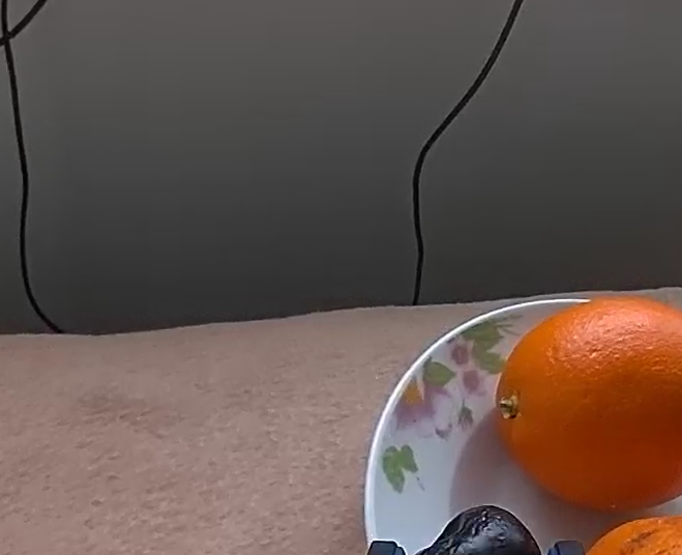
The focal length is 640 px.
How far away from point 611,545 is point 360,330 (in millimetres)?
140

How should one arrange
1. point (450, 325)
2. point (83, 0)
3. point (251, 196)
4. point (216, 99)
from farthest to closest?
point (251, 196) → point (216, 99) → point (83, 0) → point (450, 325)

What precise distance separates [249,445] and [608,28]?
0.315 meters

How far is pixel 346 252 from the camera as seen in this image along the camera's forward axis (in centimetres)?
40.7

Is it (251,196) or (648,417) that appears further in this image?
(251,196)

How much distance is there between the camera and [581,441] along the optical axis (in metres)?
0.154

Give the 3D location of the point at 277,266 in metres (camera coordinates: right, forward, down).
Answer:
(-0.040, 0.401, -0.007)

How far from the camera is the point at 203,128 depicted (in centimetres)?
33.8

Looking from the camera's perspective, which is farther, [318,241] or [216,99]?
[318,241]

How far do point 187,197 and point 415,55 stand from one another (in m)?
0.148

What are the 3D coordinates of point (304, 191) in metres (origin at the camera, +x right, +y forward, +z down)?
(-0.022, 0.375, -0.051)

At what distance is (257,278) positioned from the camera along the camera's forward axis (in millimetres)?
403

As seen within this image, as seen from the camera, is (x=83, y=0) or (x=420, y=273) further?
(x=420, y=273)

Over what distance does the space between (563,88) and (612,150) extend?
6.5 centimetres

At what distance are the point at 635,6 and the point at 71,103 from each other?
0.324 metres

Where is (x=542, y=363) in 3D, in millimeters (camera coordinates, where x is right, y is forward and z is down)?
(54, 165, 23)

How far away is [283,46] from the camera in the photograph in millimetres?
320

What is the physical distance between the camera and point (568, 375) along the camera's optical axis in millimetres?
158

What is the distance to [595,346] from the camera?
6.23 inches

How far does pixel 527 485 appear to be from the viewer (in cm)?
18.5

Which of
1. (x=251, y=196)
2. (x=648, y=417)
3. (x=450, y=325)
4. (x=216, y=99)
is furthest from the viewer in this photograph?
(x=251, y=196)

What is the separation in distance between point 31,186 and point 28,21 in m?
0.110

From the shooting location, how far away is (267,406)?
0.213 metres
